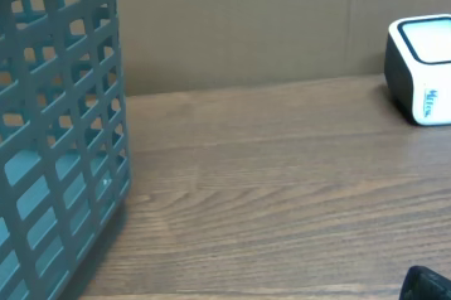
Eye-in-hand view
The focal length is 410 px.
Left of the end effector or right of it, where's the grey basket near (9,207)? The side of the gripper that the grey basket near (9,207) is on is the left.
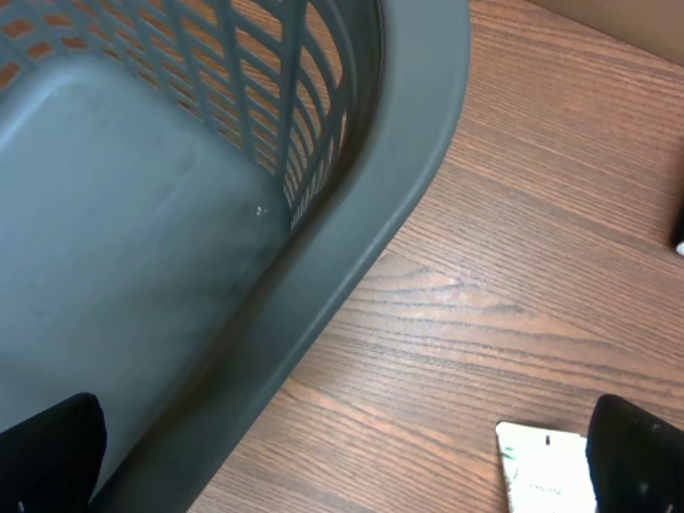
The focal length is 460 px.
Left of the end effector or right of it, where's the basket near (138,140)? The side of the gripper that the basket near (138,140) is on is the left.
